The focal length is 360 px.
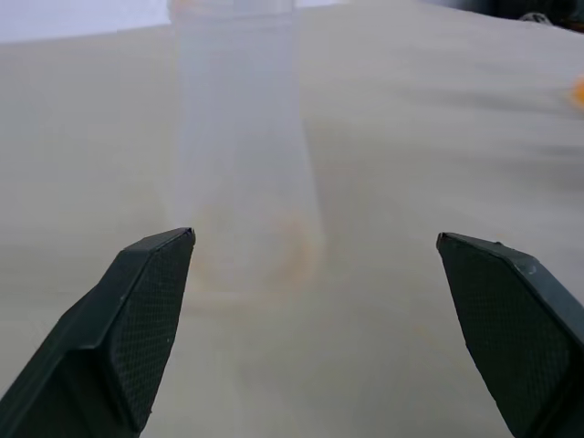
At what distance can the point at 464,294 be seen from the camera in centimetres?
8.7

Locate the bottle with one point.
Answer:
(242, 155)

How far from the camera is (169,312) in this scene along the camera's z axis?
81mm

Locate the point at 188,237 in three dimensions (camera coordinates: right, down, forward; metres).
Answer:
(-0.028, 0.005, 0.096)

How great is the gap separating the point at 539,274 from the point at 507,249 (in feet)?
0.033

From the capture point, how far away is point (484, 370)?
7.6cm

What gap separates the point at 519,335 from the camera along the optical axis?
0.066m

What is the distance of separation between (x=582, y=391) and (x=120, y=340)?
2.92 inches

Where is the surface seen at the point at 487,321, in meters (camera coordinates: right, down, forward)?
(0.042, 0.022, 0.076)

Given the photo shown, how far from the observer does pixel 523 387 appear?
65 mm

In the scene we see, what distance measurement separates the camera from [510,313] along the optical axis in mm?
69

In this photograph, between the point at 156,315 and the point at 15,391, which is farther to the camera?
the point at 156,315

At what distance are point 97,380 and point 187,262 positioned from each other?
0.136 ft

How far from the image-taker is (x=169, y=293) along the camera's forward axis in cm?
8.1

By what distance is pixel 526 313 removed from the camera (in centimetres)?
6.5
